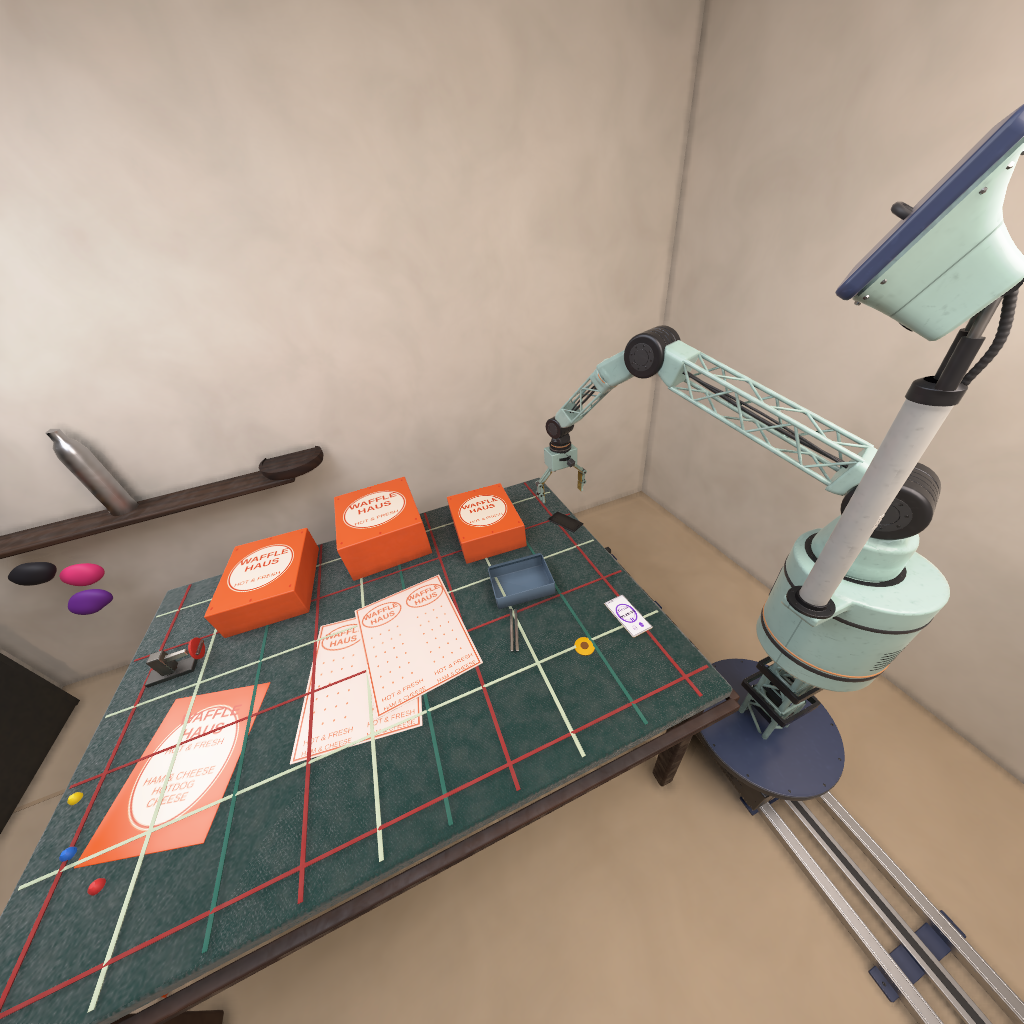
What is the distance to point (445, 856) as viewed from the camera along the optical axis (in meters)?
0.850

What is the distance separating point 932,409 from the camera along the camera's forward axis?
0.535 meters

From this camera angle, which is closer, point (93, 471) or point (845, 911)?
point (845, 911)

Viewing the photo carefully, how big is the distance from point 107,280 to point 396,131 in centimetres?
122.6

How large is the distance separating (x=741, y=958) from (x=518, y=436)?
2317mm

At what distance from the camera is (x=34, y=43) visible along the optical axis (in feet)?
3.492

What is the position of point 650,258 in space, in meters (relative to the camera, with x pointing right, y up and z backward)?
(0.778, 1.423, -2.053)

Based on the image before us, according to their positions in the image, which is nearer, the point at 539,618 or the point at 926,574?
the point at 926,574

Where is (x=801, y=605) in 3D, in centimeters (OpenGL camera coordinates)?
(64.9, -21.0, -82.0)

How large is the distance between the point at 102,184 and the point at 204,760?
6.211 ft

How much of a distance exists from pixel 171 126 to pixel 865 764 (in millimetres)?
3437

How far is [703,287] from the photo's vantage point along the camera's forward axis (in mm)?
1965

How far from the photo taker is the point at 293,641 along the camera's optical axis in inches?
51.64

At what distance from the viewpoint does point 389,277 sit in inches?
65.56

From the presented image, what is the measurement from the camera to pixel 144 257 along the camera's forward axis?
136.3 cm

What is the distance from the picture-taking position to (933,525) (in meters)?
1.374

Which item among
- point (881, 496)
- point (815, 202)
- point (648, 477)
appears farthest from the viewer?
point (648, 477)

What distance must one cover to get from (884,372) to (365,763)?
7.172 ft

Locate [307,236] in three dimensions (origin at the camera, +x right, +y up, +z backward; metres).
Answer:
(-0.835, 1.125, -1.494)

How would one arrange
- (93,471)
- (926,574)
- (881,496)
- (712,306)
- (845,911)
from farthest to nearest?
(712,306) > (93,471) > (845,911) > (926,574) > (881,496)

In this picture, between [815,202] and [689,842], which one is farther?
[815,202]

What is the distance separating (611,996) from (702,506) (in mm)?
2244

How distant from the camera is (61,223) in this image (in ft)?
4.109
